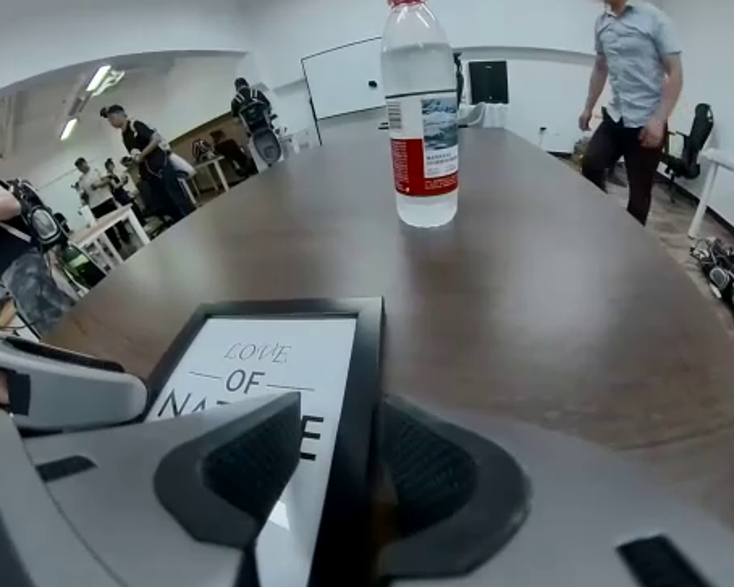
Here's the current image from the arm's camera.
Operator: Where along the depth axis is the spot at (x=156, y=409), counting from the camera?
Robot: 11.5 centimetres.
Operator: Checking: how far is the spot at (x=233, y=154) from my camera right now?
Robot: 330.3 centimetres.
Operator: What distance is the spot at (x=340, y=267) from the camera at?
Robot: 21.6 centimetres.
Operator: Do you think the spot at (x=456, y=151) or the spot at (x=485, y=170) is closer to the camera?
Robot: The spot at (x=456, y=151).
Operator: What's the distance from my viewpoint to the spot at (x=219, y=126)?
Robot: 304.6 centimetres.
Operator: How far back from the lens is the spot at (x=243, y=293)?
Robot: 20.7 centimetres.
